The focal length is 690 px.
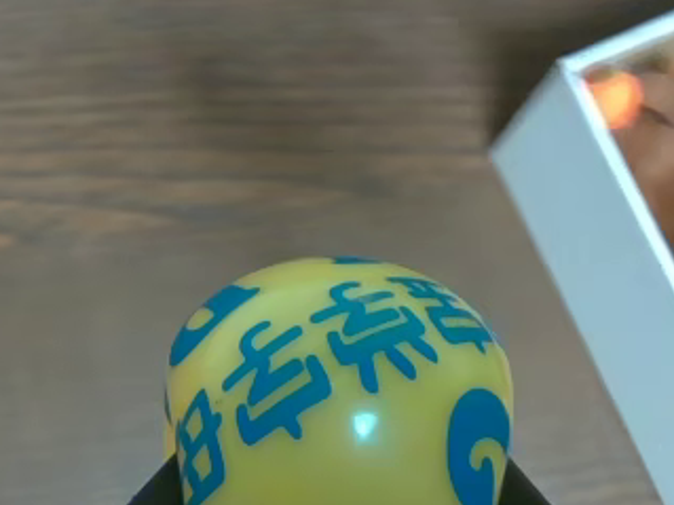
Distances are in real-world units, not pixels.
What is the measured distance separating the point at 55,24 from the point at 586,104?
25.8cm

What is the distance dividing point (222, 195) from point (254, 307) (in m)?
0.252

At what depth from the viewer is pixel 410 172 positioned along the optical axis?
0.336m

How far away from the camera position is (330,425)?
7.1 cm

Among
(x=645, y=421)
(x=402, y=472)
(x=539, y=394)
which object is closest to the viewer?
(x=402, y=472)

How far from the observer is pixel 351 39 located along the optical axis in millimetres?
348

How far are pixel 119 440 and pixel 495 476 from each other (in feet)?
0.870

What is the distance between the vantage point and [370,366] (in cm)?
7.4

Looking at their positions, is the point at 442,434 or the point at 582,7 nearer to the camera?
the point at 442,434

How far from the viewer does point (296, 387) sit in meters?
0.073

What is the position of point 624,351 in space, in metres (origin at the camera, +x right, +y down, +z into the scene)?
(0.120, 0.041, 0.287)

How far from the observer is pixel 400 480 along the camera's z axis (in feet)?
0.226

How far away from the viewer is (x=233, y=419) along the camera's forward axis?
0.245 feet

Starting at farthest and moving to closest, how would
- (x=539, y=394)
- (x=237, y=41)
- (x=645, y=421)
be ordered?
(x=237, y=41) → (x=539, y=394) → (x=645, y=421)

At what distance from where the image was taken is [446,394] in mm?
75

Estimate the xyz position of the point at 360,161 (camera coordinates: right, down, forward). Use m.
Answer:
(0.011, -0.045, 0.336)

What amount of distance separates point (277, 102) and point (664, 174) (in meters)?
0.181

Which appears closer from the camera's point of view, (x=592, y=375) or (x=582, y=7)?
(x=592, y=375)

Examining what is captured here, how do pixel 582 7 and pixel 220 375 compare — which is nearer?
pixel 220 375

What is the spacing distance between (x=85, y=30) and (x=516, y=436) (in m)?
0.287

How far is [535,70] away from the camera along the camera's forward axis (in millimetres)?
350

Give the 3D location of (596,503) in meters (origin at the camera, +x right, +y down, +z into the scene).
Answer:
(0.117, 0.113, 0.312)

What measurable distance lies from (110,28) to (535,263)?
0.240 meters
